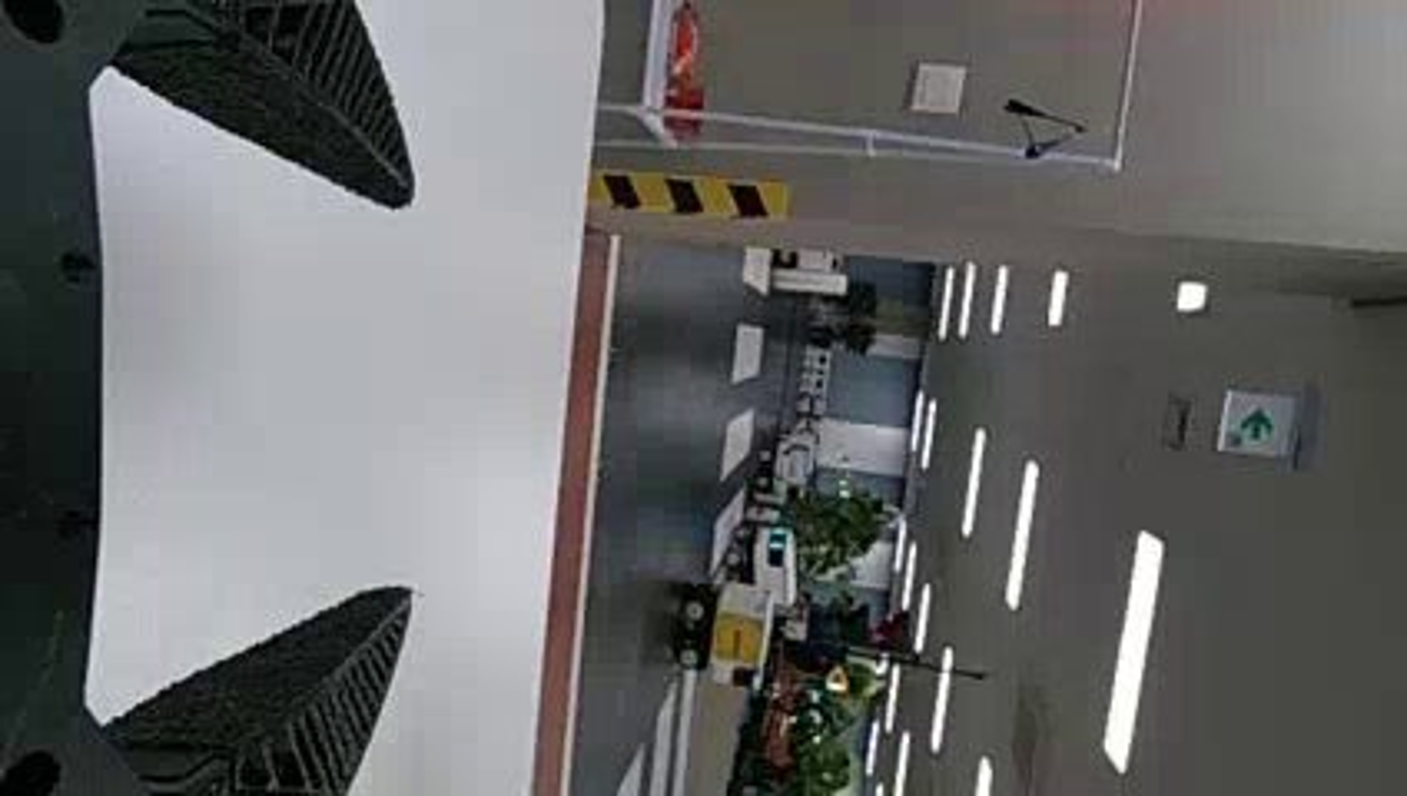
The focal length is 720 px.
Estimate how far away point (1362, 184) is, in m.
1.71
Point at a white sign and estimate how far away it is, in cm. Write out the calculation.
Pixel: (1259, 419)
Endpoints: (1255, 455), (1260, 396)
Apparent span = √((1260 − 1255)² + (455 − 396)²) = 59 px
Physical span ≈ 21.9 cm
Depth = focal length × physical span ÷ apparent span = 720 × 21.9 ÷ 59 = 267.3 cm
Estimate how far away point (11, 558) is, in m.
0.10
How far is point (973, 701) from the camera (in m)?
6.94
